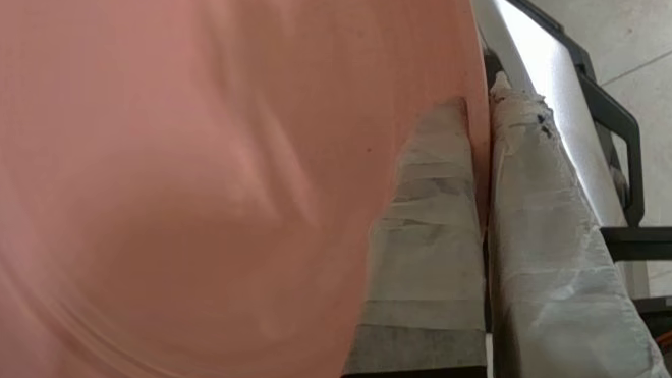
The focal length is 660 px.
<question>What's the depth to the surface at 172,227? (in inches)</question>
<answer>about 8.0 inches</answer>
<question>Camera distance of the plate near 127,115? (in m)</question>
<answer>about 0.199 metres</answer>
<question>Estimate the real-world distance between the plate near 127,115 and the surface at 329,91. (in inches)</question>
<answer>about 2.6 inches</answer>
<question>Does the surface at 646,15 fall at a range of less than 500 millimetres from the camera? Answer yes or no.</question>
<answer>no</answer>
